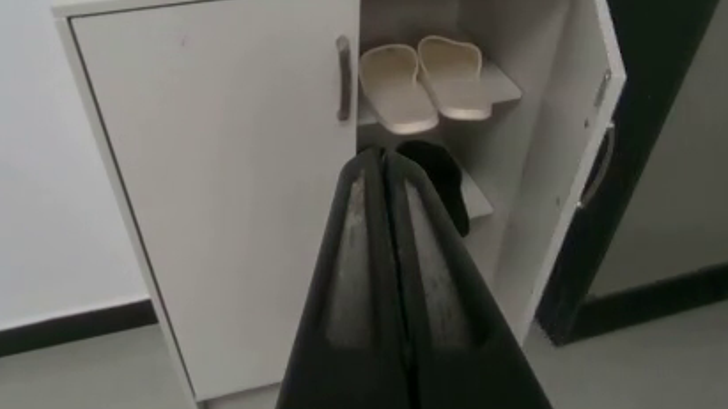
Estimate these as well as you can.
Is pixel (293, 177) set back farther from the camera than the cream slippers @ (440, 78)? No.
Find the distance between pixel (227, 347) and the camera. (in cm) 73.6
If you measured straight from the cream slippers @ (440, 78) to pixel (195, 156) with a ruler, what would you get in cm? 30.4
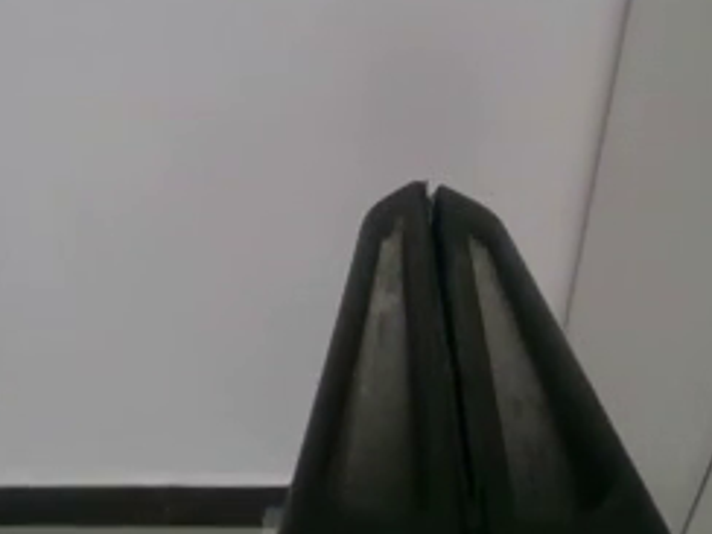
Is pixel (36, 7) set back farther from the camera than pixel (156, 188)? No.
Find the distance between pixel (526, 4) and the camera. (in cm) 58.7
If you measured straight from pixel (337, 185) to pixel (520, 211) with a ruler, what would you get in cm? 13.3
